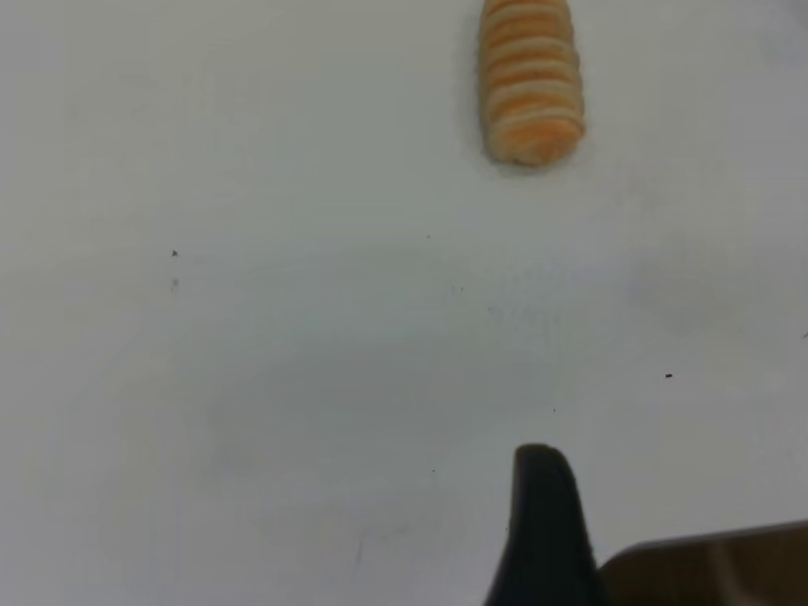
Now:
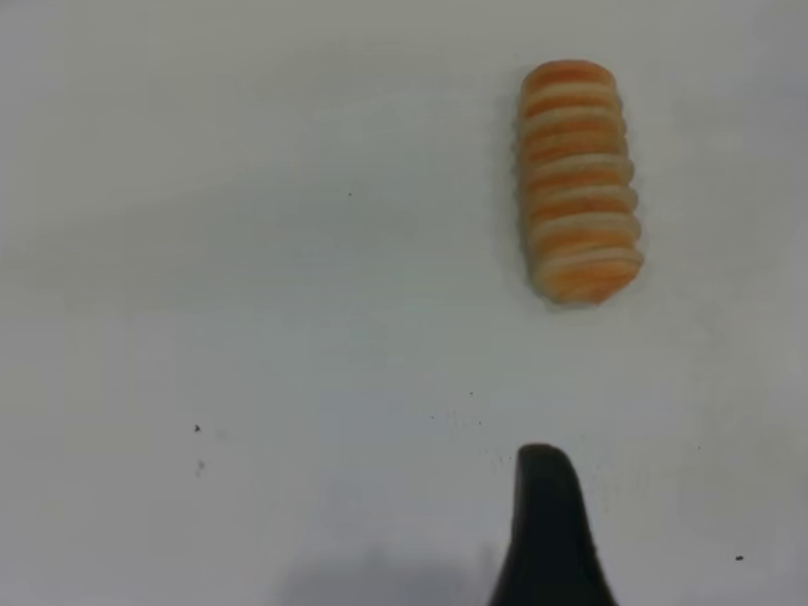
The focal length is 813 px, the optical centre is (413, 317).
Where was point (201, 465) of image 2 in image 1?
[176, 286]
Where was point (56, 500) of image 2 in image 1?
[37, 308]
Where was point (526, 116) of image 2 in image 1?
[486, 19]
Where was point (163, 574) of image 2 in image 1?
[131, 373]
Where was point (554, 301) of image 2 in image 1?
[506, 165]
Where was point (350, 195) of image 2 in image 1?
[328, 82]
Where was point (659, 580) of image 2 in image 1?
[596, 391]
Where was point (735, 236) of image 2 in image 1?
[669, 125]
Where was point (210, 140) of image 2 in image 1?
[207, 36]
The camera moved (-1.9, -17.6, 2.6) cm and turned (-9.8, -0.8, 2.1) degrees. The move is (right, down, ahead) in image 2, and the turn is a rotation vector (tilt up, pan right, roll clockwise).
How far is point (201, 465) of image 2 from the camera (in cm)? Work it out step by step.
Match in image 1: (176, 286)
Lens distortion: small
Without the rotation = (176, 286) rotated by (9.8, 0.8, -2.1) degrees = (180, 154)
Shift in y = 154 - 465 = -311 px
Pixels from centre = 154 - 317 = -163 px
Depth = (focal length * move down - pixels from centre * move ahead) / shift = (813 * (-17.6) - (-163) * 2.6) / (-311) = (-14308.8 - (-423.8)) / (-311) = -13885 / (-311) = 44.6 cm
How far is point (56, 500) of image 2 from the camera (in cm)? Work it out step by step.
Match in image 1: (37, 308)
Lens distortion: small
Without the rotation = (37, 308) rotated by (9.8, 0.8, -2.1) degrees = (42, 182)
Shift in y = 182 - 500 = -318 px
Pixels from centre = 182 - 317 = -135 px
Depth = (focal length * move down - pixels from centre * move ahead) / shift = (813 * (-17.6) - (-135) * 2.6) / (-318) = (-14308.8 - (-351)) / (-318) = -13957.8 / (-318) = 43.9 cm
